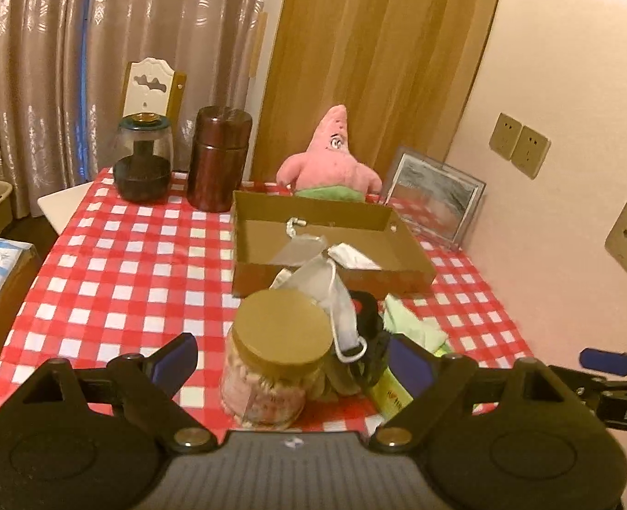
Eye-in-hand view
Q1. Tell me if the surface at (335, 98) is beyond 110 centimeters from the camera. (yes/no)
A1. no

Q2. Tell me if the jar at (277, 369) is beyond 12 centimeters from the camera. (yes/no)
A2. yes

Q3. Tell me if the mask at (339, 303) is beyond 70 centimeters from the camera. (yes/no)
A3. no

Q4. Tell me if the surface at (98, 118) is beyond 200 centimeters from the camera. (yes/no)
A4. no

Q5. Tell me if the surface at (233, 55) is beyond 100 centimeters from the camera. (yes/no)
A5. yes

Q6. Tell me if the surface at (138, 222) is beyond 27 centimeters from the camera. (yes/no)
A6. yes

